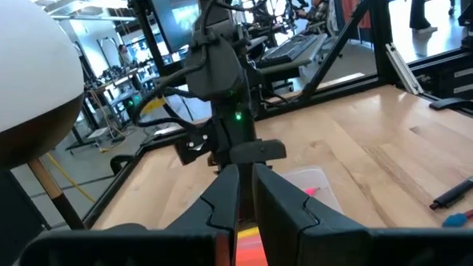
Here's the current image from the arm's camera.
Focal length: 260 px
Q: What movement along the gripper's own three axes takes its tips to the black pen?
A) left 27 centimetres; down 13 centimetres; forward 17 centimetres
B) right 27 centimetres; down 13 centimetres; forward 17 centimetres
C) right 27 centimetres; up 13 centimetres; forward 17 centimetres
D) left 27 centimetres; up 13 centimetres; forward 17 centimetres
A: B) right 27 centimetres; down 13 centimetres; forward 17 centimetres
